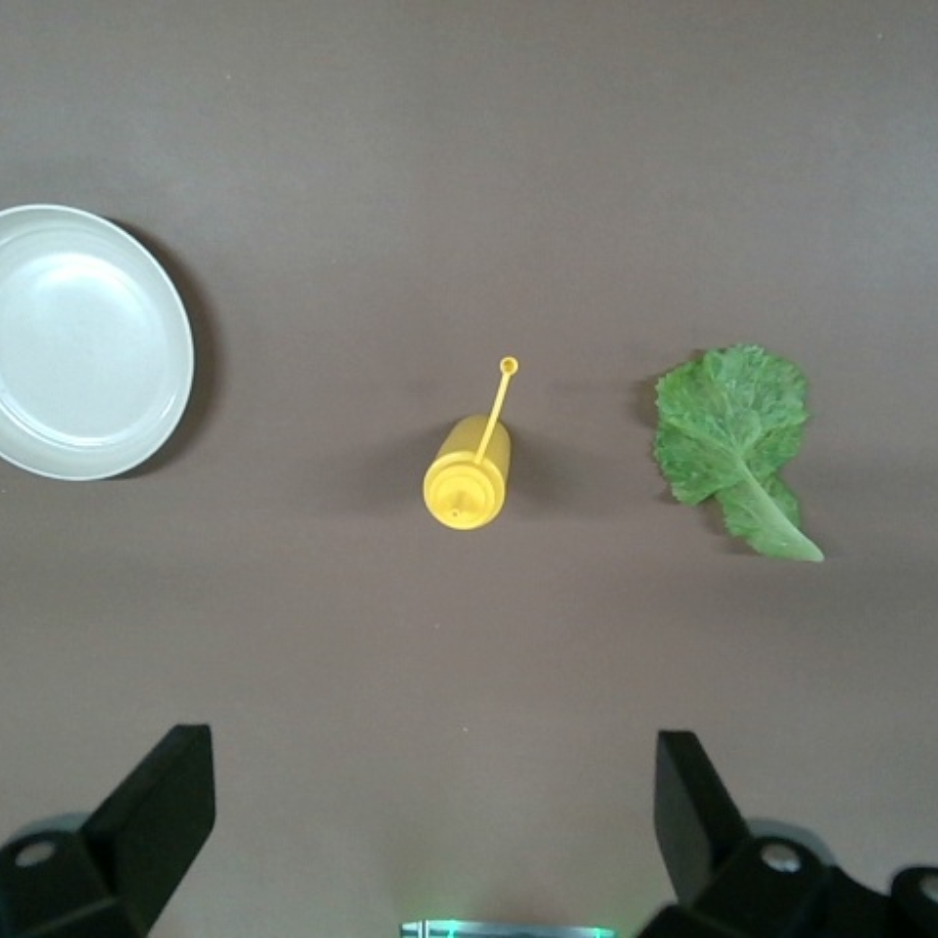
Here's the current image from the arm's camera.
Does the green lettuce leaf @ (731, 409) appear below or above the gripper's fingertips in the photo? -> above
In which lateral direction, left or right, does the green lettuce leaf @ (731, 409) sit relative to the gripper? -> right
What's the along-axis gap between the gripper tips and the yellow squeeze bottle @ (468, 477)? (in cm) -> 26.7 cm
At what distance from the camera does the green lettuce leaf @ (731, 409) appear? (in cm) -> 54.1 cm
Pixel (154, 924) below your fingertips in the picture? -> yes
